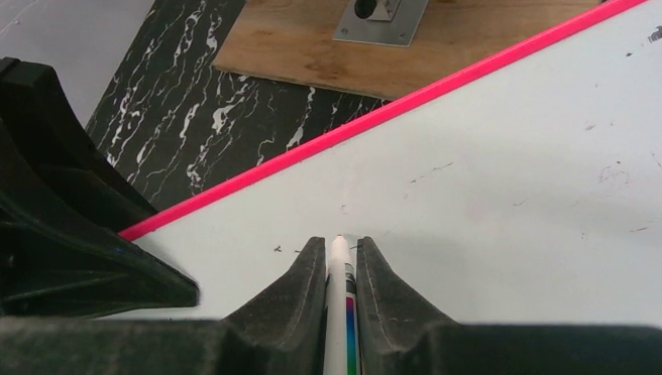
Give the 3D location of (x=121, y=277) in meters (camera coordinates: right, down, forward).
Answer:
(-0.096, 0.042, 0.203)

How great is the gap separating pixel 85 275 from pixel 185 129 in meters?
0.412

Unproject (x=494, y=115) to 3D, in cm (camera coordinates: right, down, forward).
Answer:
(6.9, -3.0, 18.2)

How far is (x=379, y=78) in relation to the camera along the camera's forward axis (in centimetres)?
47.3

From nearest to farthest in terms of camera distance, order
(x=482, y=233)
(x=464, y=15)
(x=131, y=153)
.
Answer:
(x=482, y=233)
(x=464, y=15)
(x=131, y=153)

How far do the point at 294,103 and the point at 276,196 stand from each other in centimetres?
33.3

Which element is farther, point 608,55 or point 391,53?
point 391,53

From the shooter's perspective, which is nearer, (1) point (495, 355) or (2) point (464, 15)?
(1) point (495, 355)

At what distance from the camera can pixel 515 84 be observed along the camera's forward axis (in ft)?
0.585

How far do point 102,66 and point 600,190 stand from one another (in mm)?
749

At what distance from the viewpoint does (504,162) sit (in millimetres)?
187

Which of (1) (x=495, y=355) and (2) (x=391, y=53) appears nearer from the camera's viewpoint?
(1) (x=495, y=355)

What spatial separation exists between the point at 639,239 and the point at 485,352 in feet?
0.653

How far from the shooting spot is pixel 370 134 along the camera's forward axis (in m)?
0.196

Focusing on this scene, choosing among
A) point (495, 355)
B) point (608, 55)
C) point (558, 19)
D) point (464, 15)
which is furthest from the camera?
point (464, 15)

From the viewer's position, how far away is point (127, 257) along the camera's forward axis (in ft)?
0.646

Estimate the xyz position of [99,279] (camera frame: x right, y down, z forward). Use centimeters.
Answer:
(-10.4, 4.1, 19.8)

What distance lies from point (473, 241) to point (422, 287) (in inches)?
1.34

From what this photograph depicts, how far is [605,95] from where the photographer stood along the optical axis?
173 mm

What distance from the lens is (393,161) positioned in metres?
0.195

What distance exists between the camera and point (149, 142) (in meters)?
0.606

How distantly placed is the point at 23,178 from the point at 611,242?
242 millimetres

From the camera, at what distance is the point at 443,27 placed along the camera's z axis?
46.4cm
